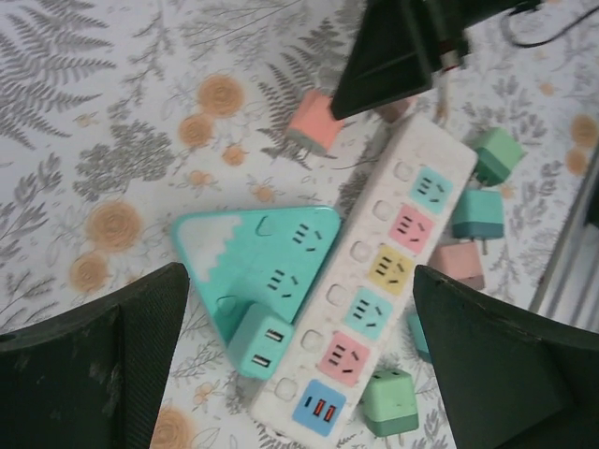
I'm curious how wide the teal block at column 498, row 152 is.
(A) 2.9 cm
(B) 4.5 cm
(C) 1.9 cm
(B)
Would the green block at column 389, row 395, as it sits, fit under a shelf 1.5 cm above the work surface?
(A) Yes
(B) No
(B)
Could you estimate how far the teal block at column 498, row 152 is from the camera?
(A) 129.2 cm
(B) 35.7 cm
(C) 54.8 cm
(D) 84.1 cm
(B)
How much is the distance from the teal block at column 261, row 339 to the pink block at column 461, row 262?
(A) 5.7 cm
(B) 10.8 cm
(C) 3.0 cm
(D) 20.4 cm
(D)
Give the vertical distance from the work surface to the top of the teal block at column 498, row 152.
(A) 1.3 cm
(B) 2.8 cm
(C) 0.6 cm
(B)
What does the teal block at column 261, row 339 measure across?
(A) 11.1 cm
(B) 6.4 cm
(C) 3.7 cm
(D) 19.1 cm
(C)
